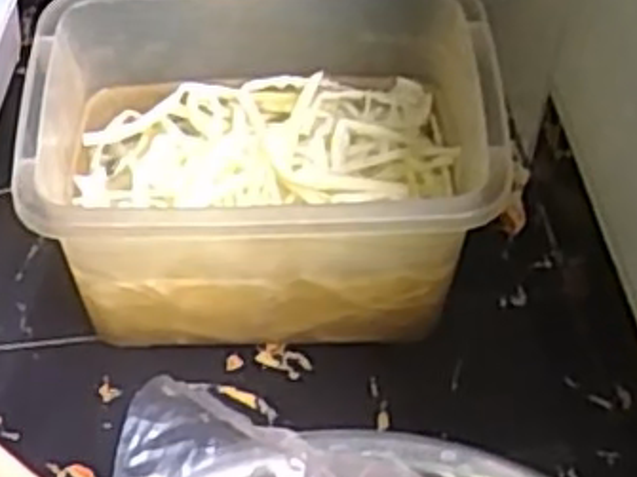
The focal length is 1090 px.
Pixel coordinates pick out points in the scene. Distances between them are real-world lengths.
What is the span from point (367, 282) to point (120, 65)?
20.6 cm

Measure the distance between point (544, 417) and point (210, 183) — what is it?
0.766 feet

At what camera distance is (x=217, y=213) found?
536 millimetres

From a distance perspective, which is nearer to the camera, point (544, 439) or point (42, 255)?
point (544, 439)

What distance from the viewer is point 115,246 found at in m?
0.563

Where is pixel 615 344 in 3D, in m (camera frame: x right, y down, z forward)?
(0.167, 0.061, 0.642)

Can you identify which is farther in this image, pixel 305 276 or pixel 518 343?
pixel 518 343

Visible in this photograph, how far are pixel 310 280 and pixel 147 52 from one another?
0.586ft

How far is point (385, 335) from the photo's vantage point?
0.654 meters

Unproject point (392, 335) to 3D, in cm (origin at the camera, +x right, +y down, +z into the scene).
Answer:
(4.3, 5.7, 65.5)

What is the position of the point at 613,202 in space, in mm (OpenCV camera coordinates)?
(154, -19, 600)

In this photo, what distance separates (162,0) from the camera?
0.627 meters

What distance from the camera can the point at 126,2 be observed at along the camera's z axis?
24.65 inches

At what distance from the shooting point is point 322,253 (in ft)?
1.883

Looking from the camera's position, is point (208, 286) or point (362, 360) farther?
point (362, 360)

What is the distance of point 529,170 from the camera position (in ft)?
2.361

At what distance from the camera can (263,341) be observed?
2.146ft

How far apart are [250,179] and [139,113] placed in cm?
9.0

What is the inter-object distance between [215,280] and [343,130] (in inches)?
4.77

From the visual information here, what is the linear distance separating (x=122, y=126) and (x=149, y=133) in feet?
0.062

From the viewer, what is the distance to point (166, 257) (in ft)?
1.886
